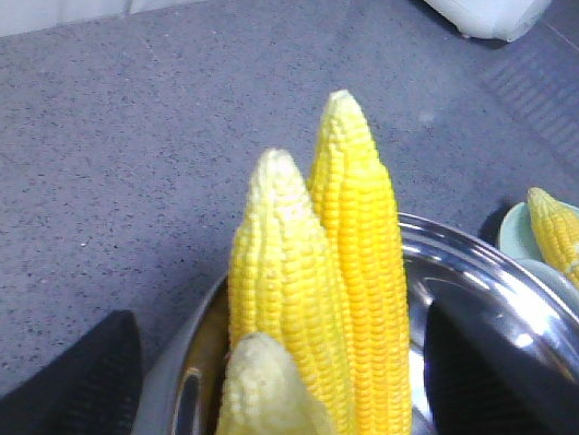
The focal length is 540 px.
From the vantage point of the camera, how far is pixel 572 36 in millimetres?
873

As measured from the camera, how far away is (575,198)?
0.607m

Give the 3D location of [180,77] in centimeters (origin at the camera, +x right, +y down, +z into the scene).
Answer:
(-9.6, -12.4, 47.4)

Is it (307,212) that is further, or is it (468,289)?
(468,289)

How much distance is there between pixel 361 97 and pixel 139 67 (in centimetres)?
22.8

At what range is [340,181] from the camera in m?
0.217

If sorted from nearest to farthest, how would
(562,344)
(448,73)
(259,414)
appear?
(259,414) → (562,344) → (448,73)

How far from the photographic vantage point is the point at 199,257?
37.9 centimetres

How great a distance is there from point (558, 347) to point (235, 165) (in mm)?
264

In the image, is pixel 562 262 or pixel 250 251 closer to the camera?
pixel 250 251

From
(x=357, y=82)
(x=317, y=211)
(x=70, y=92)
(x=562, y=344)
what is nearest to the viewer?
(x=317, y=211)

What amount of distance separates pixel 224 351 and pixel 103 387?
0.124 metres

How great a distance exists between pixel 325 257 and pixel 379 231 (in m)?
0.037

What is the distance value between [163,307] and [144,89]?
0.655 ft

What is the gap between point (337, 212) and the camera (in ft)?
0.719

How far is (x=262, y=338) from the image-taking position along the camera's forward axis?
0.484ft

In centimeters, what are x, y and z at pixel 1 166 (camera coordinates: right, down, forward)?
(-19.3, -3.4, 35.9)

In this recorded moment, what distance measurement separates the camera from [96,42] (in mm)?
459

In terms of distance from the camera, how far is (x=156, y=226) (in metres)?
0.379

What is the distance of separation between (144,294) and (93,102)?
0.555 feet

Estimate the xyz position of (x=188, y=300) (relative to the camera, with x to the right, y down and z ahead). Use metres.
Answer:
(-0.067, 0.055, 0.357)

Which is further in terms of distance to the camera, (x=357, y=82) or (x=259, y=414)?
(x=357, y=82)

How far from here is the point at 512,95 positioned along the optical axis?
68.7 cm
